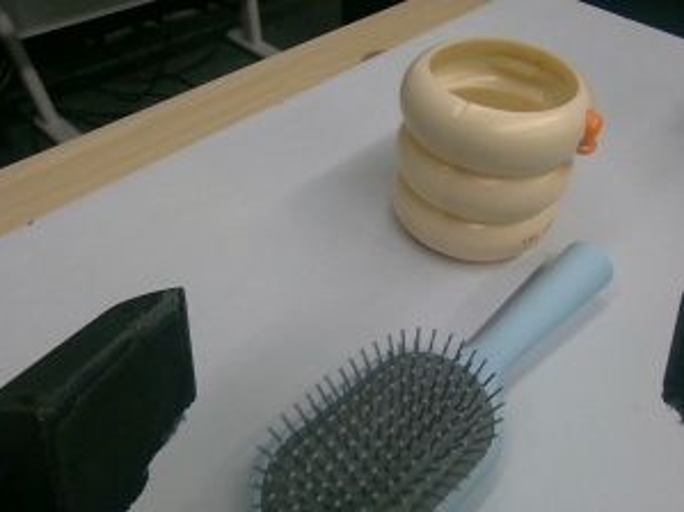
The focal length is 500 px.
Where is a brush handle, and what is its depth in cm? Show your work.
Position in the image: (568, 280)
Edge pixels: (525, 285), (557, 324)
Span in the image = √((557 − 525)² + (324 − 285)²) = 50 px
True span ≈ 2.6 cm
Depth = focal length × true span / span in the image = 500 × 2.6 / 50 = 26.0 cm
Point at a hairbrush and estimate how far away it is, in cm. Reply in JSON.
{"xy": [378, 451], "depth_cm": 19.5}
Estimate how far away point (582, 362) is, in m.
0.264
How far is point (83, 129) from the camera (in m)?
1.471
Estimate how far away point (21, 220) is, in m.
0.334
